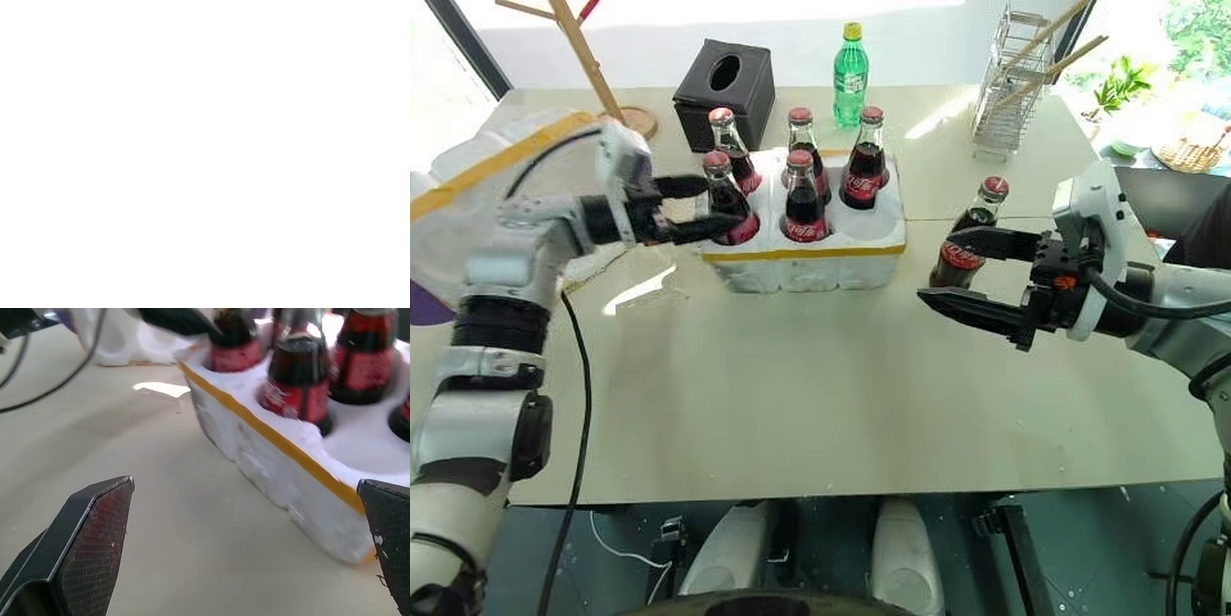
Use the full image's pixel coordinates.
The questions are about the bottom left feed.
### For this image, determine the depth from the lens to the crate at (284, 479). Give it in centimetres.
Approximately 26.3 centimetres.

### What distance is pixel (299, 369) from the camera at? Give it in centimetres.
Roughly 23.8 centimetres from the viewpoint.

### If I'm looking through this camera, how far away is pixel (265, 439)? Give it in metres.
Roughly 0.259 metres from the viewpoint.

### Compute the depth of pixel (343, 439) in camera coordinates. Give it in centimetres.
27.0 centimetres, roughly.

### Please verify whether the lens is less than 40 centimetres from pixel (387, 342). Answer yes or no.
yes

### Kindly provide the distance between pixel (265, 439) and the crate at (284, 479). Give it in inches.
Best guess: 1.4 inches.

